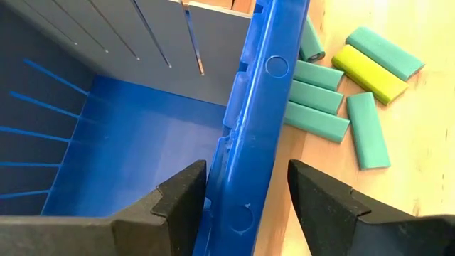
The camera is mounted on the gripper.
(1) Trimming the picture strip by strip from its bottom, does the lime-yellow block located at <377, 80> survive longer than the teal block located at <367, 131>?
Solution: yes
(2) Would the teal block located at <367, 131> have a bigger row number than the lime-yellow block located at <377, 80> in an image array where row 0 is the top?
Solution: yes
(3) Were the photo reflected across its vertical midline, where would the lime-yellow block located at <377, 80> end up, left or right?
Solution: left
